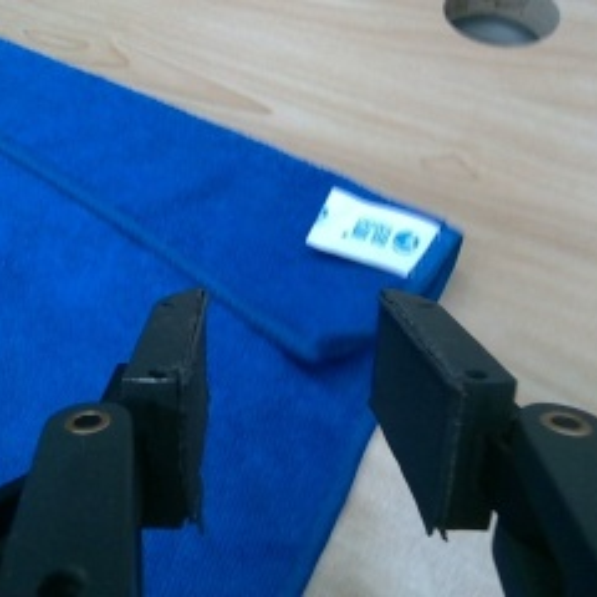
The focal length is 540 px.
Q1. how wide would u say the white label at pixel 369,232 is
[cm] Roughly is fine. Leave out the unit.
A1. 2

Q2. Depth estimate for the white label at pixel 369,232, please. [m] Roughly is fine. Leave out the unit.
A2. 0.17

